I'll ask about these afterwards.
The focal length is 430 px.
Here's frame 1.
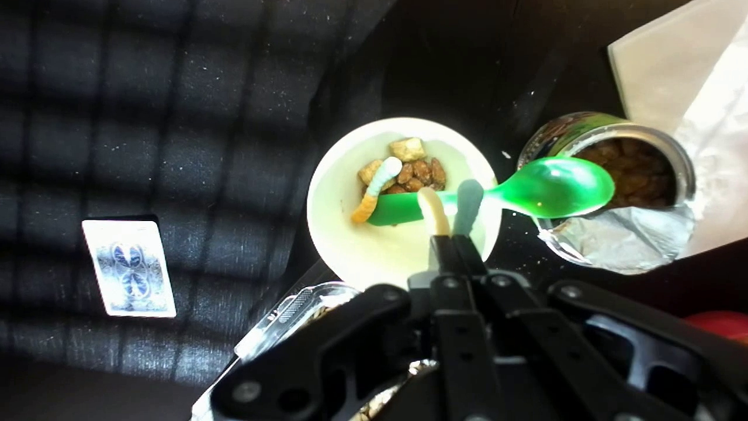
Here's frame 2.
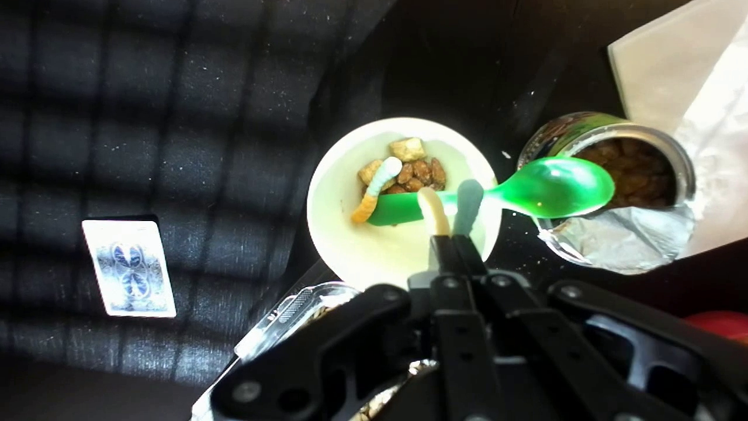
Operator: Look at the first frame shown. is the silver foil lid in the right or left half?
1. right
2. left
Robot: 1. right
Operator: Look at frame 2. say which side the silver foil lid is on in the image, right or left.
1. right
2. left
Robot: 1. right
